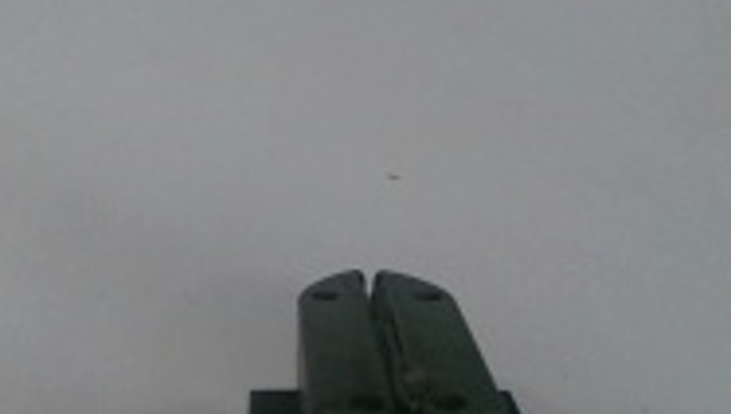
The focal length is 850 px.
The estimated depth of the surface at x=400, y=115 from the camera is 16.2 centimeters.
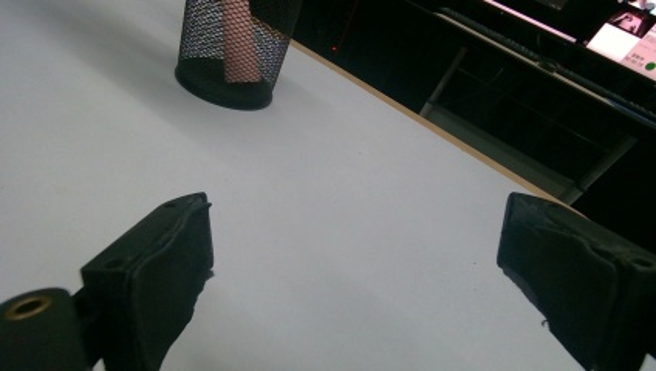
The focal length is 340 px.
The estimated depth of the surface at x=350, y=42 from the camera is 183.8 centimeters.
